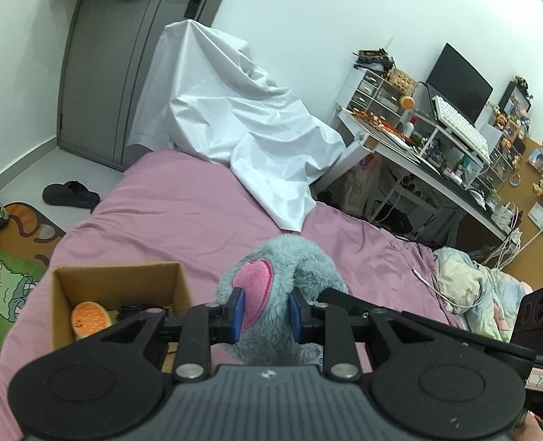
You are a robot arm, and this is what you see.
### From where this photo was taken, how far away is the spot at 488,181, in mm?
991 mm.

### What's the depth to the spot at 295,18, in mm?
812 mm.

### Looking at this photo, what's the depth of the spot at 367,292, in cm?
49.7 cm.

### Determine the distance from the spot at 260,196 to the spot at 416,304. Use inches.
18.1 in.

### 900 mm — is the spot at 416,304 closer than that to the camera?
Yes.

